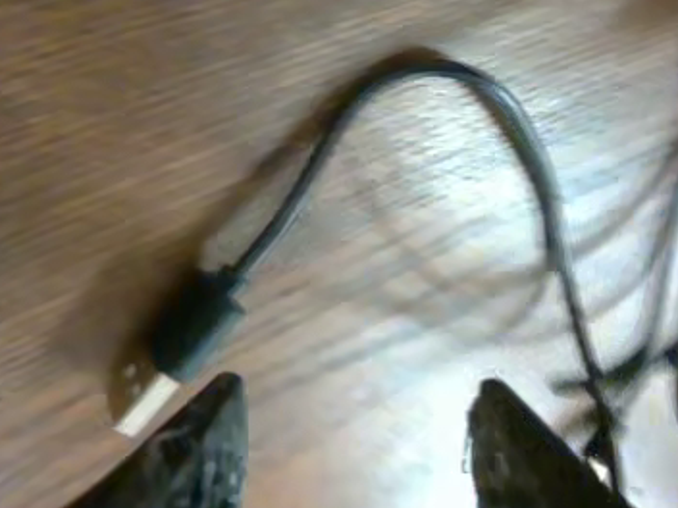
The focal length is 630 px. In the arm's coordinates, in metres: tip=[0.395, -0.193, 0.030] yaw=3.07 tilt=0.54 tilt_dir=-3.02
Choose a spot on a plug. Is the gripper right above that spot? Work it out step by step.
Plug: at (172, 364)
Spot straight below the gripper: (265, 290)
Gap right in the image ~ -0.022 m
Gap up in the image ~ -0.006 m
Image right, in the arm's axes = (cos(yaw), sin(yaw)) = (cos(3.07), sin(3.07)) = (-0.997, 0.072)
Image up, in the arm's axes = (-sin(yaw), cos(yaw)) = (-0.072, -0.997)
Move = gap right * image right + gap up * image up = -0.022 * (-0.997, 0.072) + (-0.006) * (-0.072, -0.997) = (0.022, 0.004) m
Target = tip + move = (0.395, -0.193) + (0.022, 0.004) = (0.417, -0.189) m
Distance to move = sqrt(0.022**2 + 0.004**2) = 0.022 m
Lined up (within 0.02 m)? 0.022 >= 0.02, so no
